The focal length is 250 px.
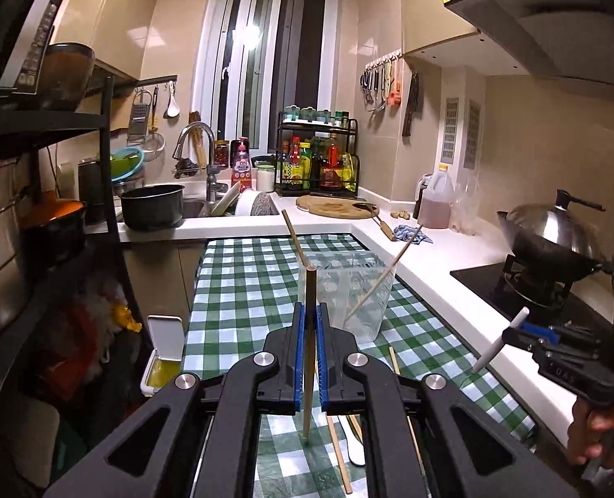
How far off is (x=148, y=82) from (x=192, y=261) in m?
1.03

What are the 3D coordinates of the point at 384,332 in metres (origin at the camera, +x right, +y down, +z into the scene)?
(0.146, 0.157, 0.443)

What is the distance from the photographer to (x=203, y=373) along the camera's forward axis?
0.33 metres

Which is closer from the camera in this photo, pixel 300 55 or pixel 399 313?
pixel 399 313

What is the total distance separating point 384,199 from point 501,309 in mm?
731

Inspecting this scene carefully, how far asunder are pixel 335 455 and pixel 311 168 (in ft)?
3.97

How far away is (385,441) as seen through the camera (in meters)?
0.04

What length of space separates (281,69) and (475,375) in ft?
5.10

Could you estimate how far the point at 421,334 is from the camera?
1.417 ft

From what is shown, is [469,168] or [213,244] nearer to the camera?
[213,244]

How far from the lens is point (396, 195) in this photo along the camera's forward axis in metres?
1.00

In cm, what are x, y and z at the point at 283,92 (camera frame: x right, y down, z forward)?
(-13.8, -88.3, 122.3)

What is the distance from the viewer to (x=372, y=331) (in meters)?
0.41

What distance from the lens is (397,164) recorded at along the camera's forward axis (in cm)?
94.7

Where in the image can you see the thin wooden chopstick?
[309,349]

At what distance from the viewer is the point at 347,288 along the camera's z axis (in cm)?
36.3

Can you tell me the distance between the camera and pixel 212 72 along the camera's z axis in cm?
110.2

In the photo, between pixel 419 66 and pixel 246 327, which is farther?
pixel 419 66
